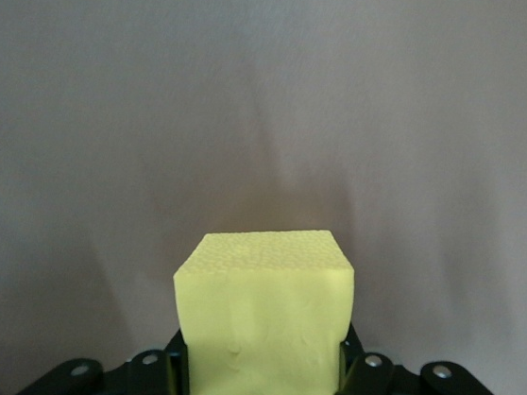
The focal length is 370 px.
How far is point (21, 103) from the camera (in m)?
0.16
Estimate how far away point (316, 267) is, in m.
0.12
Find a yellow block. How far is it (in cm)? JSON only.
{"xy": [265, 297], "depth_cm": 12.4}
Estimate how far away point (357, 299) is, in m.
0.19
